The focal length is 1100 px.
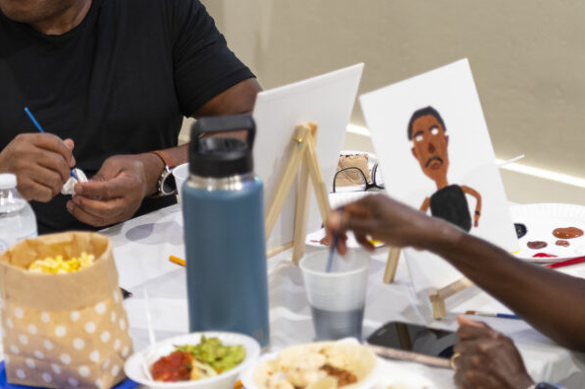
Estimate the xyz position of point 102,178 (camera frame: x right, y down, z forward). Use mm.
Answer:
(-345, -30, 1999)

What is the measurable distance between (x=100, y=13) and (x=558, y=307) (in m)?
1.20

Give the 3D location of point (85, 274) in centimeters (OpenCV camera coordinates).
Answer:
(-25, 10, 132)

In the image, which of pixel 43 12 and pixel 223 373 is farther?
pixel 43 12

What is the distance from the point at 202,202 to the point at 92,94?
0.89 meters

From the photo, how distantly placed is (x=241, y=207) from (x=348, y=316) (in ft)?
0.74

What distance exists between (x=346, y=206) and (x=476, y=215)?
0.98 ft

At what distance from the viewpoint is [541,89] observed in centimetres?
329

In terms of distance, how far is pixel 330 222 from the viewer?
1.52m

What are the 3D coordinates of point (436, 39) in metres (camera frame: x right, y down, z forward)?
(0.46, -0.50, 3.49)

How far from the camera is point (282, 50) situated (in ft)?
12.9

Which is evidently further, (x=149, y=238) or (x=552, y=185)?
(x=552, y=185)

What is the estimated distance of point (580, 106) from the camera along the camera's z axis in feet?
10.5

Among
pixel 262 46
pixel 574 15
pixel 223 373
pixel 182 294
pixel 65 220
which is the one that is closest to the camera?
pixel 223 373

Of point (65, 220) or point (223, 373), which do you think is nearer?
point (223, 373)

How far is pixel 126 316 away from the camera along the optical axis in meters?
1.44

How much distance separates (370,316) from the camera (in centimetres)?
162

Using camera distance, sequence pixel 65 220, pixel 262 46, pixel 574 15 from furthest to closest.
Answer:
pixel 262 46 > pixel 574 15 > pixel 65 220

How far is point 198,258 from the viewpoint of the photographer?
143 cm

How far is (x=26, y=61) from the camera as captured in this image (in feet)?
7.12

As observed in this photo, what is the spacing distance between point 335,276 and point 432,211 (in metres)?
0.26

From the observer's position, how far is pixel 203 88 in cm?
234

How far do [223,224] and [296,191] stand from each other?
39cm
